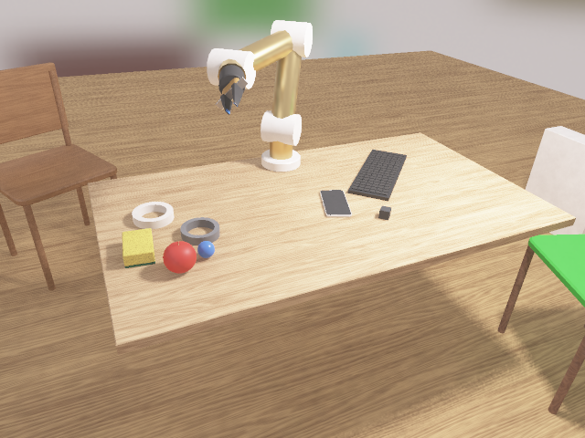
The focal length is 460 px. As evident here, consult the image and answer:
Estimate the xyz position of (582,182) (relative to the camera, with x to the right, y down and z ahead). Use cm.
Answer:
(147.2, -18.3, 235.7)

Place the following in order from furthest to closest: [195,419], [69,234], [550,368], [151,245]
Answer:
[69,234], [550,368], [195,419], [151,245]

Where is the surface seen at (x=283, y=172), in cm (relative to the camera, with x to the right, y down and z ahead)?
(-3.0, -16.1, 158.8)

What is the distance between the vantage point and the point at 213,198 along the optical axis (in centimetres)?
141.6

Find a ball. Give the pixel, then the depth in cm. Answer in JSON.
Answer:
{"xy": [206, 249], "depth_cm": 112.9}

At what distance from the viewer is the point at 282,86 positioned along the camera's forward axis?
150.3 cm

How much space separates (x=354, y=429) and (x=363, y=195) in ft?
2.508

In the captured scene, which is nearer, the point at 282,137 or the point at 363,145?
the point at 282,137

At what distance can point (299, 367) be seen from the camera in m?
1.730

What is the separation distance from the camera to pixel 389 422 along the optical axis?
5.071 feet

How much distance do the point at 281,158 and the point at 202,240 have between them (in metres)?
0.512

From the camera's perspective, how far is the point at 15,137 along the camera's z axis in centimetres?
207.6

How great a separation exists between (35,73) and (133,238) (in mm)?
1345

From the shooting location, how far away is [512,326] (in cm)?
195.1

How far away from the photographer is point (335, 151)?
1760mm

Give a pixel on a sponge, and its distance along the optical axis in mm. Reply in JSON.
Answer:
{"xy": [138, 248], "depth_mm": 1116}

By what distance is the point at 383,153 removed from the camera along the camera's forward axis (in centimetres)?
171.0

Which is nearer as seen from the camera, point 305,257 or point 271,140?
point 305,257

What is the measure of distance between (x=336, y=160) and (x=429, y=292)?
83.9 centimetres

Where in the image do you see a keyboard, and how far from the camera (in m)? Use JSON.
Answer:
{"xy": [378, 175], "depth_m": 1.550}
